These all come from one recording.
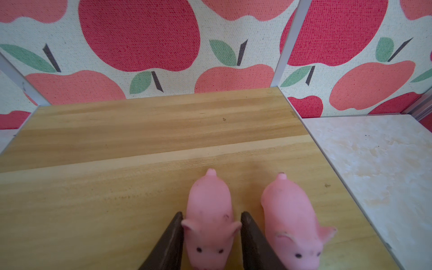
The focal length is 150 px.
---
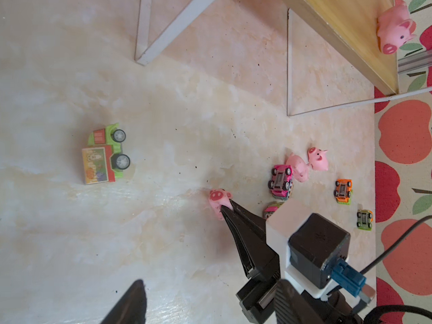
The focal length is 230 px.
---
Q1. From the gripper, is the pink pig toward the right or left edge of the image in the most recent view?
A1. Right

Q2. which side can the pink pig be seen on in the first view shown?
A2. Right

